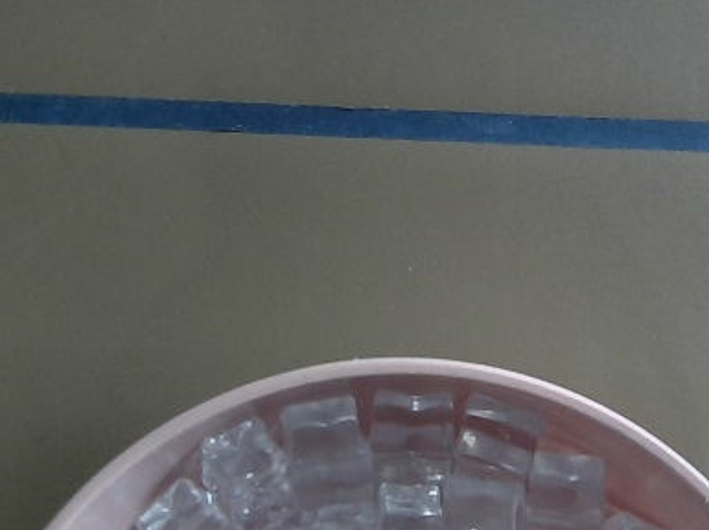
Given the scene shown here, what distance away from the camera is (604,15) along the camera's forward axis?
0.278 meters

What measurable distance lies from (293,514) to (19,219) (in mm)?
140

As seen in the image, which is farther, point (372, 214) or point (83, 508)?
point (372, 214)

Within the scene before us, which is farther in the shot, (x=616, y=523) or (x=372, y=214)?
(x=372, y=214)

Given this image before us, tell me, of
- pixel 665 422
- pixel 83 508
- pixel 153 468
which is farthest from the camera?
pixel 665 422

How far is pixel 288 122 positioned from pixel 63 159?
0.076m

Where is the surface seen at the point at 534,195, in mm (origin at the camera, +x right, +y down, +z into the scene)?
(61, -23, 282)

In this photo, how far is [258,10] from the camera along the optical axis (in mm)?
289

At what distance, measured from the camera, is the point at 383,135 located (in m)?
0.286

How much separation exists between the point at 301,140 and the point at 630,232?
11.5cm

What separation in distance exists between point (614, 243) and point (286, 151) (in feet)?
0.376

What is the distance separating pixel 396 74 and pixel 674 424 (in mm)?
151

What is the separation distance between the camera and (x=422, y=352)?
0.288m

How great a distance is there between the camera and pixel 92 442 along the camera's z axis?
300mm

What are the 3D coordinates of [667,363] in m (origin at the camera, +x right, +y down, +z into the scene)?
(0.106, 0.033, 0.280)

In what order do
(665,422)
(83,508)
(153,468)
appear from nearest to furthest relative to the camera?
(83,508) → (153,468) → (665,422)

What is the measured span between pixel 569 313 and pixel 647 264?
3.1cm

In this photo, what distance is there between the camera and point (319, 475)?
9.45 inches

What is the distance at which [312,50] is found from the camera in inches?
11.32

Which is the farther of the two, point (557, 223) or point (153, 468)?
point (557, 223)

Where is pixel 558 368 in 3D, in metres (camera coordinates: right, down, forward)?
(0.069, 0.035, 0.284)

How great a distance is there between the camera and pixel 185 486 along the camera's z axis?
0.787 feet

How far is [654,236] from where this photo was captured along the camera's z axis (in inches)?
10.98
